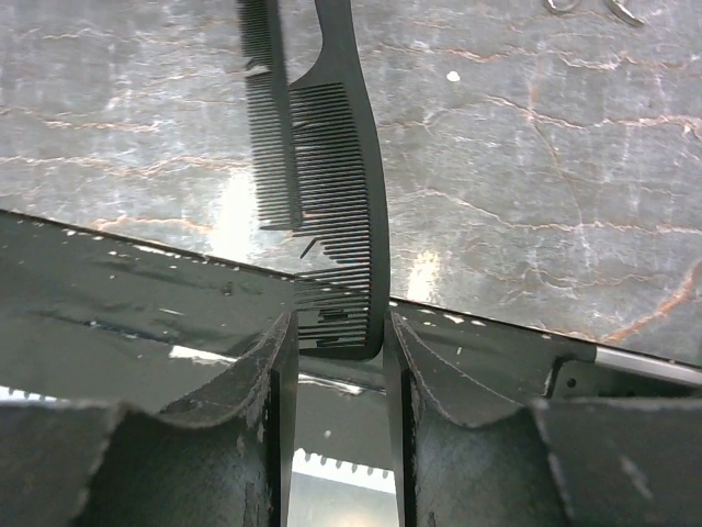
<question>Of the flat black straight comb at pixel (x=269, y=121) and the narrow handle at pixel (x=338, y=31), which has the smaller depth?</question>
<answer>The narrow handle.</answer>
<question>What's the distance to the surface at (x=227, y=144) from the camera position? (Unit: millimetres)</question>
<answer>Approximately 283 millimetres.</answer>
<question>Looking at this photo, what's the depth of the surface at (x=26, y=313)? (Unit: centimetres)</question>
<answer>Approximately 28.7 centimetres.</answer>
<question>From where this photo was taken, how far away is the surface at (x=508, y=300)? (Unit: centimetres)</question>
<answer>Approximately 28.6 centimetres.</answer>
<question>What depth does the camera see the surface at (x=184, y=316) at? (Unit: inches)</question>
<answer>Approximately 11.3 inches.</answer>
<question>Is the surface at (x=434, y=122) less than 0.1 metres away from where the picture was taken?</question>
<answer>No.</answer>
